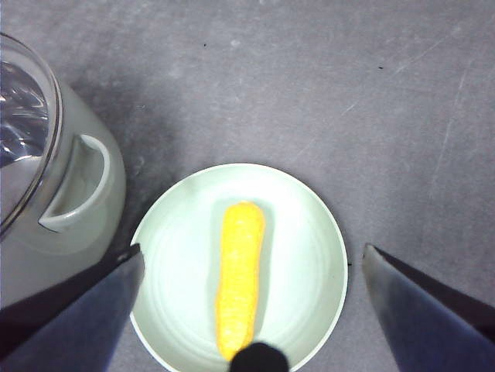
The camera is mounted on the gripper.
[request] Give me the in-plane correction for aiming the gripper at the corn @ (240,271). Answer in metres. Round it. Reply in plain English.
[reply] Needs 0.01 m left and 0.10 m down to point at the corn @ (240,271).
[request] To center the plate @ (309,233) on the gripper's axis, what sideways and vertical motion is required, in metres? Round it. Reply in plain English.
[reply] The alignment correction needed for the plate @ (309,233) in the end effector's frame is 0.06 m right and 0.09 m down.
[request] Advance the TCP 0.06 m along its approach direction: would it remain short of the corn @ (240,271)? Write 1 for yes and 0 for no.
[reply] 1
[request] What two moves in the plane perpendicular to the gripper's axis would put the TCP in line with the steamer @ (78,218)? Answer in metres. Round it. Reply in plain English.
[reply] The sideways and vertical offset from the gripper's axis to the steamer @ (78,218) is 0.12 m left and 0.04 m down.
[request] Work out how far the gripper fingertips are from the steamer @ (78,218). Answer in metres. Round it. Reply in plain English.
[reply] Looks like 0.16 m.
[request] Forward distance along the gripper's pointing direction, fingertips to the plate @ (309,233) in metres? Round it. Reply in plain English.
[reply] Approximately 0.18 m.
